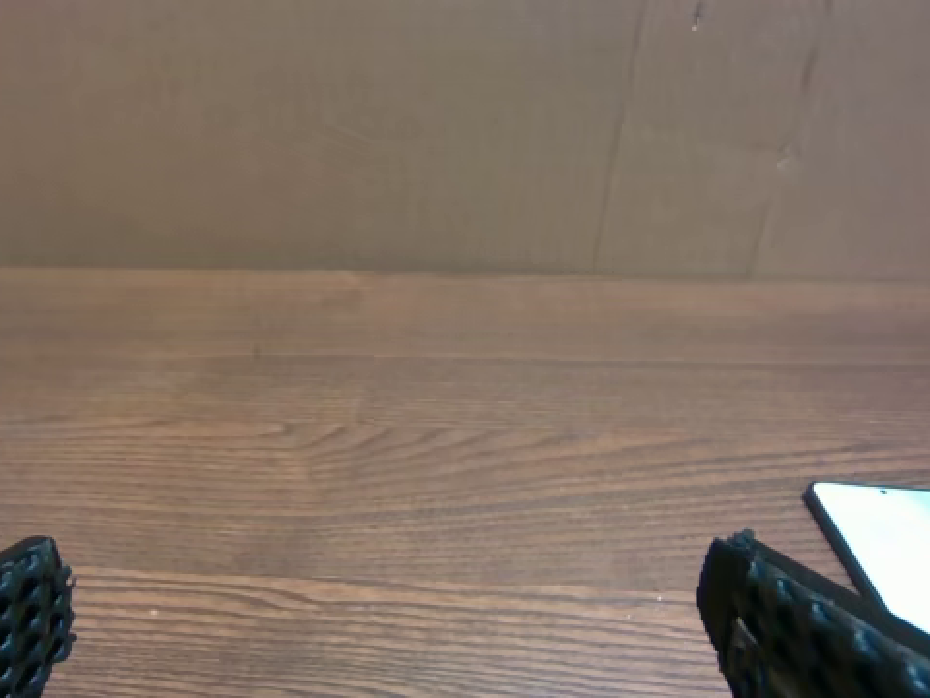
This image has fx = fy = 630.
[request] does the gripper need to shift right to line up with the phone seen at 909,536
[reply] Yes
[request] How far should I advance the hand so its fingertips are level with the phone seen at 909,536 (centimeters)?
[reply] 17 centimetres
